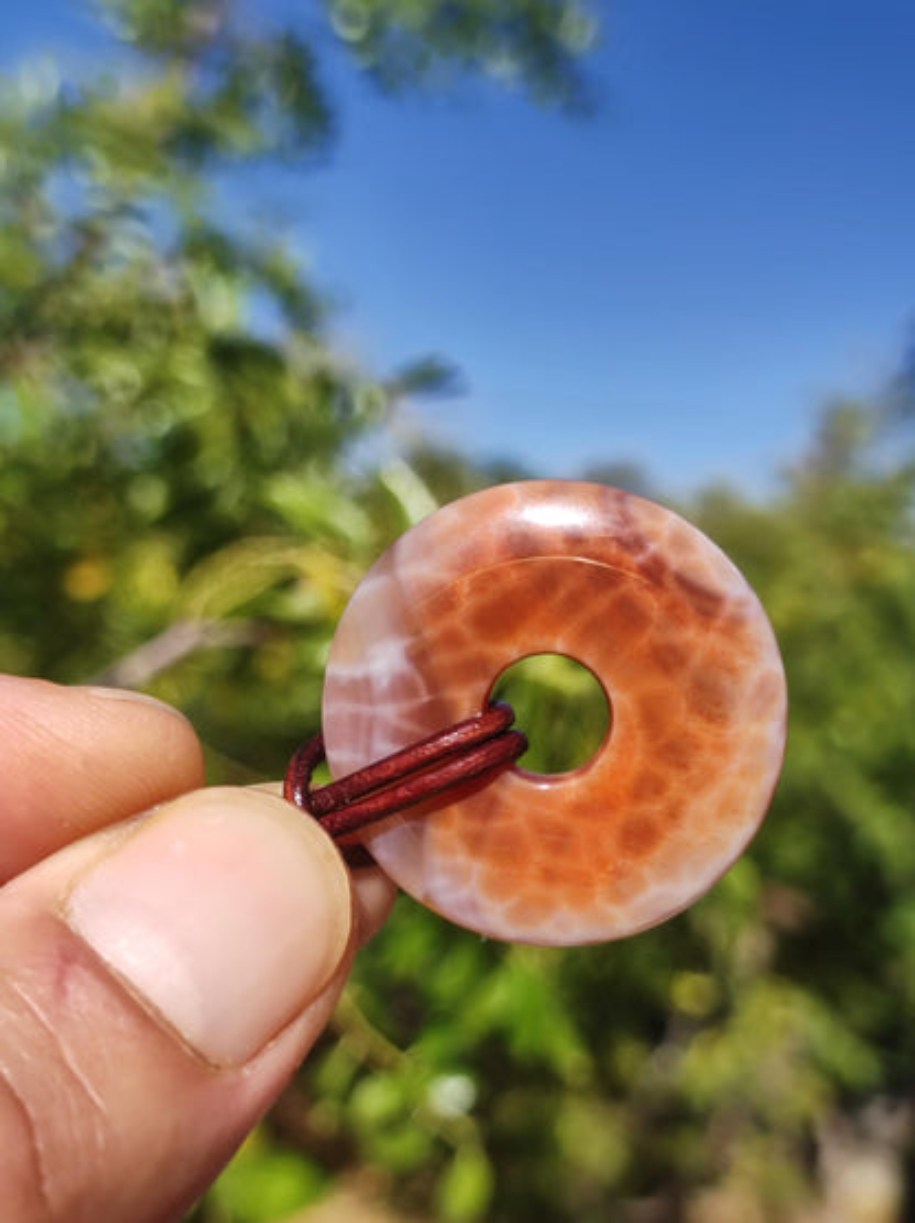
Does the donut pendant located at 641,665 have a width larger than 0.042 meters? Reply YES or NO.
NO
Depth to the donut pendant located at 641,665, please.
~78 millimeters
